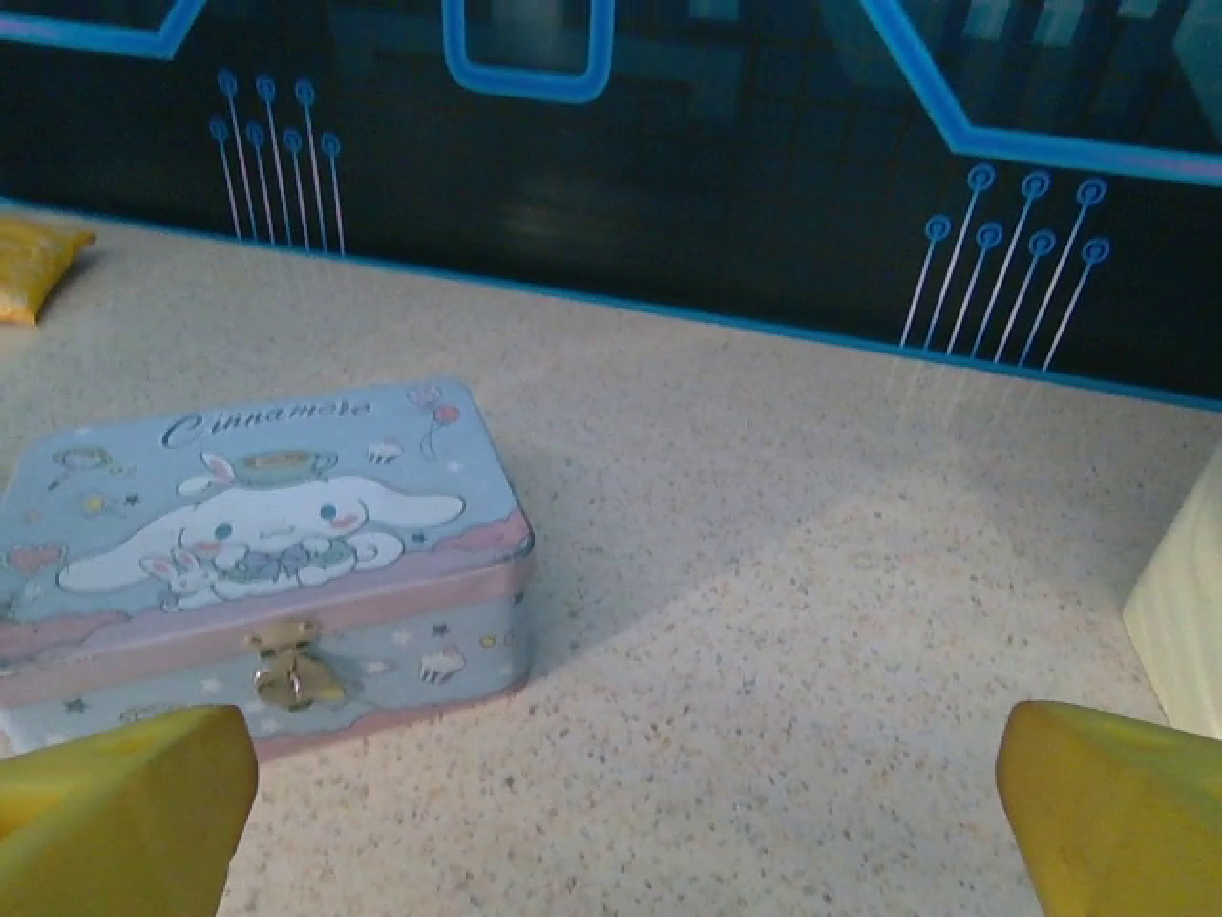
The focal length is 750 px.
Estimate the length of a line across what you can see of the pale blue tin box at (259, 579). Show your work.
Physical span ~ 14.1 cm
Opposite edges: (236, 407), (283, 752)
Apparent span = sqrt((283 - 236)**2 + (752 - 407)**2) = 348 px
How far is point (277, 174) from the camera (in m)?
0.67
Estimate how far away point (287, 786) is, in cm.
26.1
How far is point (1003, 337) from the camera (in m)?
0.58
